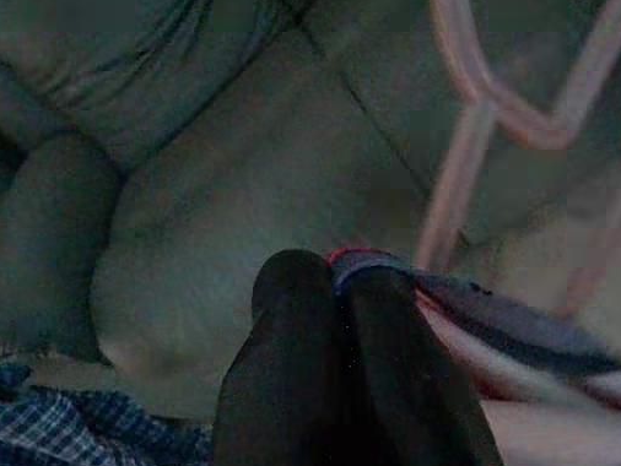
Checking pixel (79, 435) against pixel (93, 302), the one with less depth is pixel (79, 435).
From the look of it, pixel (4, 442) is eighteen inches from the camera.
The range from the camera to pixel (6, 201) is thirty-five inches.
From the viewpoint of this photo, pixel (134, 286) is twenty-seven inches away.
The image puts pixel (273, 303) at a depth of three inches.
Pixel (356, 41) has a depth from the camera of twenty-five inches.
